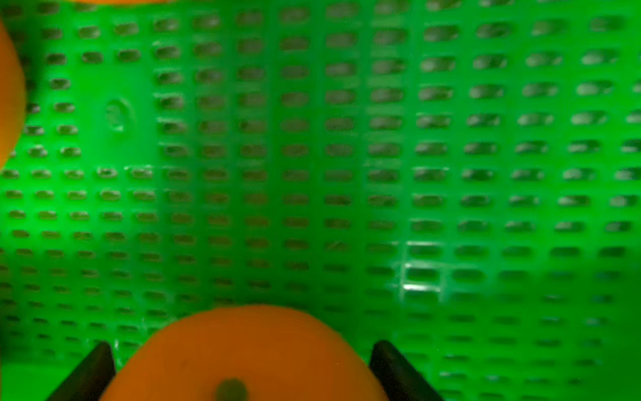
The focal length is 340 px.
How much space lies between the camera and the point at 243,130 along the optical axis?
0.312 feet

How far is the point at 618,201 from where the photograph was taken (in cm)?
10.9

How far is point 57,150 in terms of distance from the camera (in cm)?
9.1

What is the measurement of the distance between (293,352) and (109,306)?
7.3cm

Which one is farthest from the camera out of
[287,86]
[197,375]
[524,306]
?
[524,306]

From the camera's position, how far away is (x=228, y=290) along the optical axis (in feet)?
0.36

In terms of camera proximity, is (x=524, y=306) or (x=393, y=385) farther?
(x=524, y=306)

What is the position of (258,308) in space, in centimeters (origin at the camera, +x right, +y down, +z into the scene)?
(-1.7, 2.6, 9.0)

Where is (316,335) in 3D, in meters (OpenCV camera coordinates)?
(-0.002, 0.029, 0.084)

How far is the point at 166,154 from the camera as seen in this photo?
0.10 meters

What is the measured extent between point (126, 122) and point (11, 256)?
64mm

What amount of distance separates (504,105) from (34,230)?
0.14 meters

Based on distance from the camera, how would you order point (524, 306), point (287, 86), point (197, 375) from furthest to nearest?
point (524, 306), point (287, 86), point (197, 375)

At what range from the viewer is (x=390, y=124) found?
0.322ft

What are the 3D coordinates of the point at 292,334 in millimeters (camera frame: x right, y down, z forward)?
(-7, 28, 82)

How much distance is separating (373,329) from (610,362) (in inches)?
2.54

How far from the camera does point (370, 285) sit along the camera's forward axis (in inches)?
4.38

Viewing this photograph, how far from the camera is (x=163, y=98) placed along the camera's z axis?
9.0 centimetres

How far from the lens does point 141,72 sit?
8.6cm

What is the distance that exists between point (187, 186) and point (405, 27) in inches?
2.84

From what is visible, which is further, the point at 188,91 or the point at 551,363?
the point at 551,363

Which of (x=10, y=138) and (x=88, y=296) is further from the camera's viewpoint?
(x=88, y=296)

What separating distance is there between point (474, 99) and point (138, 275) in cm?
11.0
